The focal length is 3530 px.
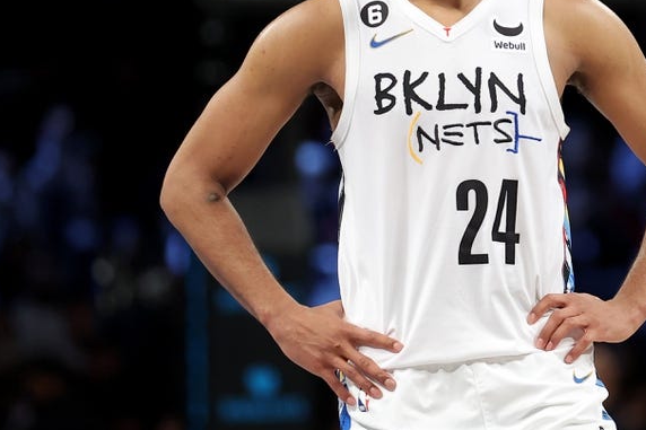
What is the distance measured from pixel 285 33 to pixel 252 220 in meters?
11.7

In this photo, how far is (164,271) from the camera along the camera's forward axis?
31148 mm

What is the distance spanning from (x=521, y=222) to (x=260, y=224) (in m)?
11.9

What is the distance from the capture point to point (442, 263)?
7.56 m

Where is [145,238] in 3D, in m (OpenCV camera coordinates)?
(-1.58, 0.21, 31.37)

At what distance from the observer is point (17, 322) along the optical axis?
26563mm

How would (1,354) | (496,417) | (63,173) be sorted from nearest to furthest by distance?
1. (496,417)
2. (1,354)
3. (63,173)

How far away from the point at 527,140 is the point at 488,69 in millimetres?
180

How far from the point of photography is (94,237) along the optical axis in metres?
31.4

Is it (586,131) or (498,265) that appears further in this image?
(586,131)

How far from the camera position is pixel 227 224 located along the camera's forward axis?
7806 mm

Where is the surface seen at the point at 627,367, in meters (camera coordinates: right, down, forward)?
(2.41, 1.21, 28.01)

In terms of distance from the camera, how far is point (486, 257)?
7569mm

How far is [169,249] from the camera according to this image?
31019 mm

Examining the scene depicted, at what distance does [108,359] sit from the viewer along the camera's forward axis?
2641 centimetres

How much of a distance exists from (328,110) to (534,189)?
32.0 inches

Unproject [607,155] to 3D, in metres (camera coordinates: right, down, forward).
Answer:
(2.75, -0.58, 34.15)

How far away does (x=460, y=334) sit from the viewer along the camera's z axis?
7.51 m

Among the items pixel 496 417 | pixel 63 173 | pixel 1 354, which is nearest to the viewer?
pixel 496 417

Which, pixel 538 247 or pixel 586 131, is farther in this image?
pixel 586 131

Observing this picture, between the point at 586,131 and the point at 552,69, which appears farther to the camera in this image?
the point at 586,131

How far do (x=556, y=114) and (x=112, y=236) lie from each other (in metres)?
23.7

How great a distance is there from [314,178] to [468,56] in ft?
83.4
